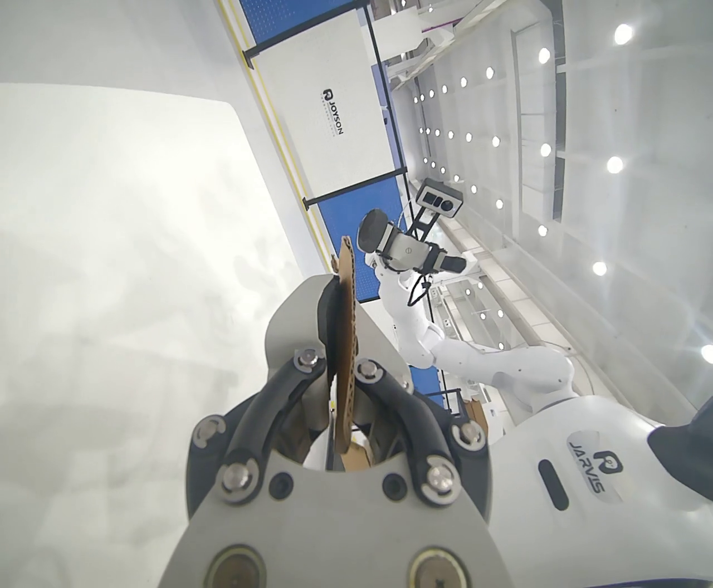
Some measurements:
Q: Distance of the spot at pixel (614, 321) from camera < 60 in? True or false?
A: false
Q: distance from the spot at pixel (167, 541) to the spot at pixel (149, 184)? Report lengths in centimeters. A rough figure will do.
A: About 35 cm.
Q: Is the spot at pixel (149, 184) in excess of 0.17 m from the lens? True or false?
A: true
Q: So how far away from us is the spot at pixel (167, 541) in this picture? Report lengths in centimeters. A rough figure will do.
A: 21 cm from the camera.
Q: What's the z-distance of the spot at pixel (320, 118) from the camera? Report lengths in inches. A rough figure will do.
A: Looks like 101 in.
